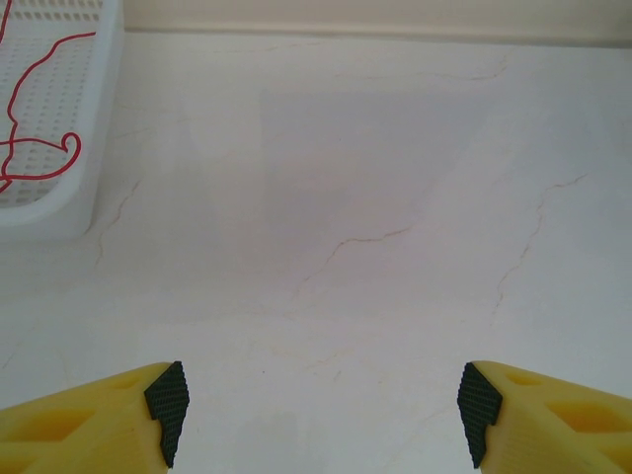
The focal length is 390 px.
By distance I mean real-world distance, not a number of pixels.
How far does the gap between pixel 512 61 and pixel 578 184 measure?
0.19 meters

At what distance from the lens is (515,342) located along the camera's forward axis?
0.34 metres

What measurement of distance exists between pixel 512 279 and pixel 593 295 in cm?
8.2

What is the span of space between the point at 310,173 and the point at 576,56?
424 mm

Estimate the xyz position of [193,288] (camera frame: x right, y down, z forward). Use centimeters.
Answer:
(-10.8, 4.6, 34.0)

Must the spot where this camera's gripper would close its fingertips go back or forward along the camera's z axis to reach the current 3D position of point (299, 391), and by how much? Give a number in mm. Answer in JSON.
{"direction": "forward", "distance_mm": 218}

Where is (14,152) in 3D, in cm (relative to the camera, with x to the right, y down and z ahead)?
(-29.8, -8.3, 37.9)

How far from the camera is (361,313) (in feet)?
1.13

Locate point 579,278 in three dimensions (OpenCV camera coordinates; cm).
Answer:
(25.9, 4.2, 37.9)

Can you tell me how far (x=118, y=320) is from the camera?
322 mm

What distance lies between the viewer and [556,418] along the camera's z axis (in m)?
0.07

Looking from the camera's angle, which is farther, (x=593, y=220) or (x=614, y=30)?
(x=614, y=30)

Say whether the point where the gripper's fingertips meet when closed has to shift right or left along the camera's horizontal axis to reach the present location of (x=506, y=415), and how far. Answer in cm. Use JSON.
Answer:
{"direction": "right", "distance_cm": 3.4}

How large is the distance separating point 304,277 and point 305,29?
0.35 metres

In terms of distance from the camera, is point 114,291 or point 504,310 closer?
point 114,291

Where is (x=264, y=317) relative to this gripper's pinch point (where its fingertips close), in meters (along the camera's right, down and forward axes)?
(-0.047, 0.035, 0.242)

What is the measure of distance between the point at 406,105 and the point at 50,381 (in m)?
0.44

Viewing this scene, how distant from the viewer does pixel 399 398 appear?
0.32m

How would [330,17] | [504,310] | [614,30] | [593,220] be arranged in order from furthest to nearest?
1. [614,30]
2. [330,17]
3. [593,220]
4. [504,310]

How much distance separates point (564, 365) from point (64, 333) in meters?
0.43

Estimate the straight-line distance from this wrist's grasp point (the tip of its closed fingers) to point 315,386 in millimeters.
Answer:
237

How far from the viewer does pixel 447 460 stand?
29.9 centimetres

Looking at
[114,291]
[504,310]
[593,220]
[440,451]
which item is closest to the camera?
[440,451]

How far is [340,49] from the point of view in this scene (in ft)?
1.61

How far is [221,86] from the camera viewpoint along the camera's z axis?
447 millimetres

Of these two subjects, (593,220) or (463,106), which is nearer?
(593,220)

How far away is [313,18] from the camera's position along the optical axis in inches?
19.88
